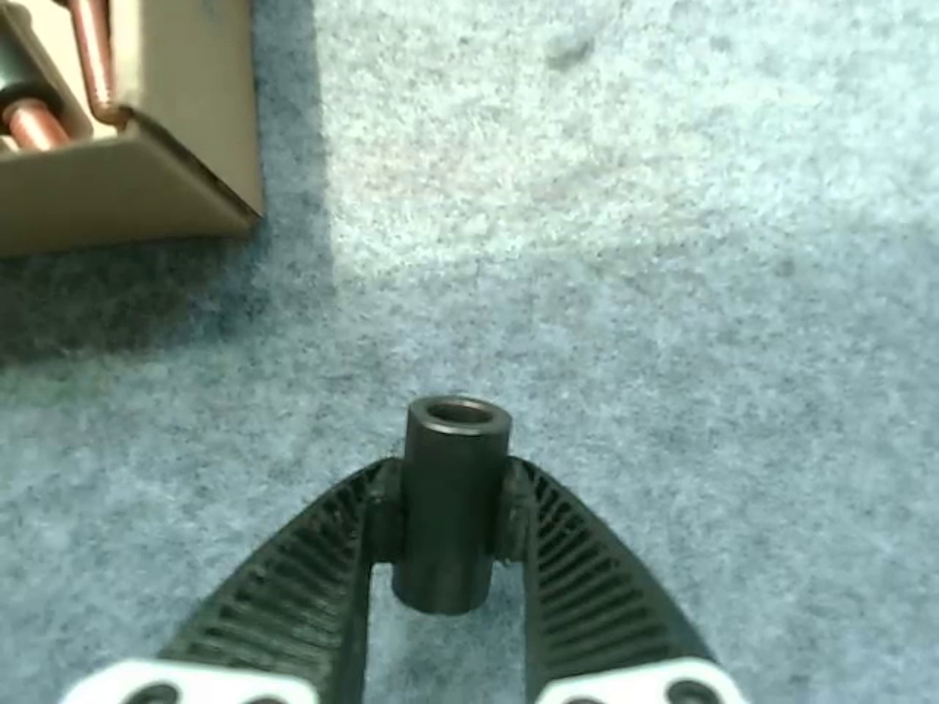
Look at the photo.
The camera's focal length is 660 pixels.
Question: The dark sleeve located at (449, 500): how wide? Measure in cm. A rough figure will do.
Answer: Approximately 2 cm.

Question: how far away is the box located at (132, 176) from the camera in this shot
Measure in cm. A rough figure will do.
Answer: Maybe 12 cm.

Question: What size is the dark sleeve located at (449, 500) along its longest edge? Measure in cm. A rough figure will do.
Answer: I make the dark sleeve located at (449, 500) about 4 cm.

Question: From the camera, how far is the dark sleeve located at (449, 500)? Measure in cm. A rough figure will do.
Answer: About 11 cm.

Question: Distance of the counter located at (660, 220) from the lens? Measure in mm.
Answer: Around 151 mm.

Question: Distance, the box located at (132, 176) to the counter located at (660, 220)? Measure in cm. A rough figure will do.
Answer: Roughly 11 cm in a straight line.

